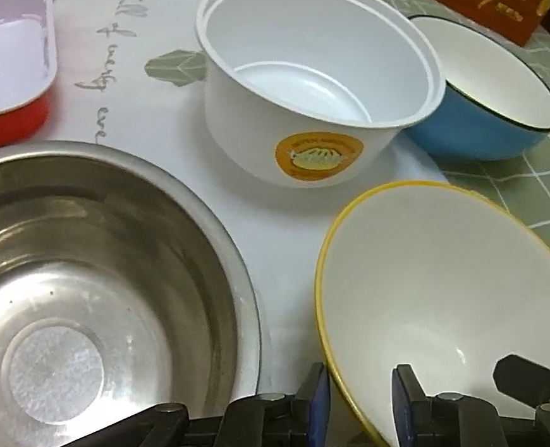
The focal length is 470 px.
The depth of the large steel bowl seen at <43, 313> is nineteen centimetres.
The depth of the point at <529, 103> is thirty-one centimetres.
The depth of the white plastic tub seen at <315, 66> is thirty-two centimetres.
The depth of the point at <188, 202> is eighteen centimetres.
The depth of the point at <76, 202> is nineteen centimetres.
The depth of the point at <536, 32> is fifty-three centimetres.
The estimated depth of the point at <373, 0> from the camera is twenty-eight centimetres.
